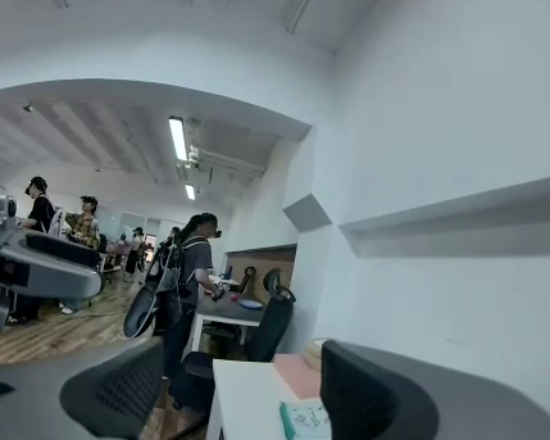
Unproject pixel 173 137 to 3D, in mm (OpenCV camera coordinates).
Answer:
(-1560, -1355, 2755)

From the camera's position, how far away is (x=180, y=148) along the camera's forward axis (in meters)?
3.043

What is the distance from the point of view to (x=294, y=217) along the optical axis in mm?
1376

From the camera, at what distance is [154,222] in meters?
4.134

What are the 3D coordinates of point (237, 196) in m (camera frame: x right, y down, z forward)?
(-0.951, -0.610, 4.963)

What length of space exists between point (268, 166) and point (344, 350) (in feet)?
10.998

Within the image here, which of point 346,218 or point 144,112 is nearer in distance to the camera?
point 346,218

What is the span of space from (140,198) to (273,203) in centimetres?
356.8

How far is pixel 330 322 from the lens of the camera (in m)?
0.953

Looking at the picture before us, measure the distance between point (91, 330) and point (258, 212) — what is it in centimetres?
291.3

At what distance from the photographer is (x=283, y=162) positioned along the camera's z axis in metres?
2.495

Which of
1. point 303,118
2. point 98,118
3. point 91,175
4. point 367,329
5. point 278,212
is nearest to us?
point 367,329

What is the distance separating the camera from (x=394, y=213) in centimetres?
74.3

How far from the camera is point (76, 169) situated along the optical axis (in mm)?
3533

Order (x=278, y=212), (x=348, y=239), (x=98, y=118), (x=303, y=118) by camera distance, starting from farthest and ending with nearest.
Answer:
(x=98, y=118), (x=278, y=212), (x=303, y=118), (x=348, y=239)

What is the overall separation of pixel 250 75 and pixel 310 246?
1.245 m

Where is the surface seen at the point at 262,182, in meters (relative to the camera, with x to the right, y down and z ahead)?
(-0.217, -0.655, 3.402)

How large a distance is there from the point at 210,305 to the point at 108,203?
425.1cm

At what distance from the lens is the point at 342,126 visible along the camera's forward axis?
1.237 meters

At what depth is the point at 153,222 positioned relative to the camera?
13.529ft

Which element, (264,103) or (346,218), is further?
(264,103)

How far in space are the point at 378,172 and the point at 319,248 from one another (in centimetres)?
52.0

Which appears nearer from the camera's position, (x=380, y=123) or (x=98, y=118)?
(x=380, y=123)
